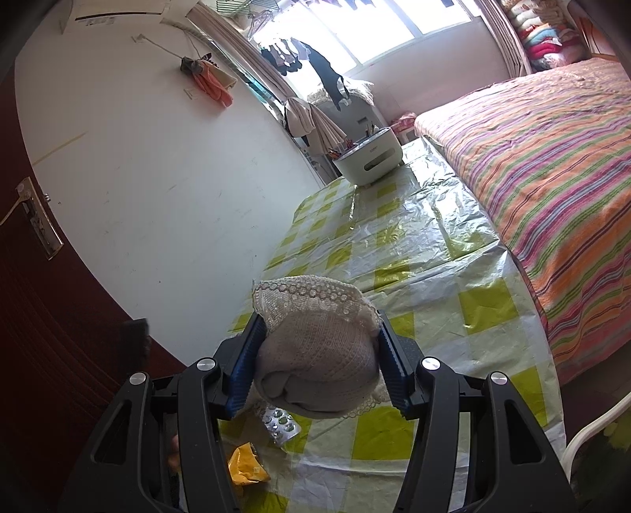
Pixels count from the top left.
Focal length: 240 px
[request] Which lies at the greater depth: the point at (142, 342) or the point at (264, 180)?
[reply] the point at (264, 180)
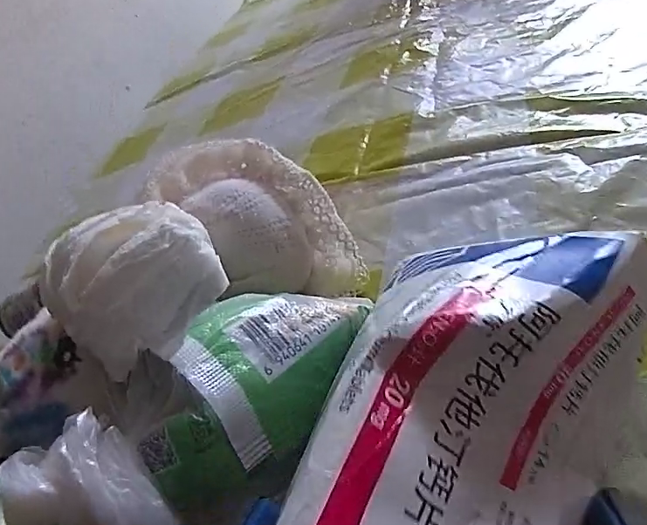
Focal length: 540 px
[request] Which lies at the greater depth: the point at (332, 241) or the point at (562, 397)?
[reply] the point at (332, 241)
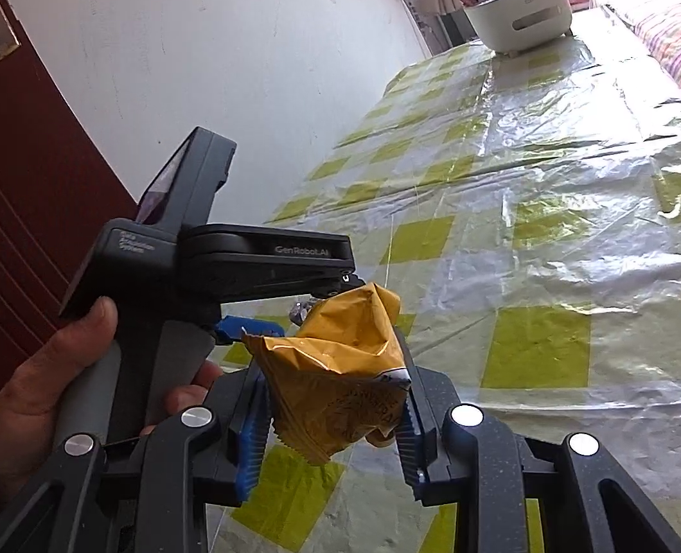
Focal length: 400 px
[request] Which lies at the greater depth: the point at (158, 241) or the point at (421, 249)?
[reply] the point at (421, 249)
